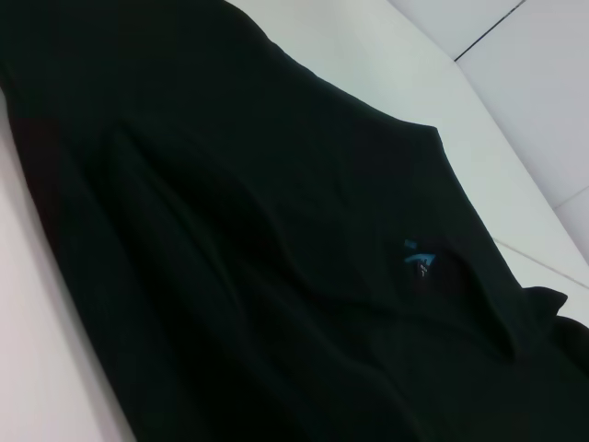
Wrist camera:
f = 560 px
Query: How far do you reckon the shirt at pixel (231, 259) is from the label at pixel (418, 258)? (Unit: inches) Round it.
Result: 8 in
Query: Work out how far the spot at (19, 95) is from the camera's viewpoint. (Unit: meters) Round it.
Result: 0.24 m
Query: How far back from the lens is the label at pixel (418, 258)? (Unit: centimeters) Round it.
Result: 42 cm
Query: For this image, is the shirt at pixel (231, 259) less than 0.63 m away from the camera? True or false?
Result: true
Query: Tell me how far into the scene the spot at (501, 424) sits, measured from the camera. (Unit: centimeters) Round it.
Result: 36 cm
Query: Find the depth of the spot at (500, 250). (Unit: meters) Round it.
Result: 0.61 m
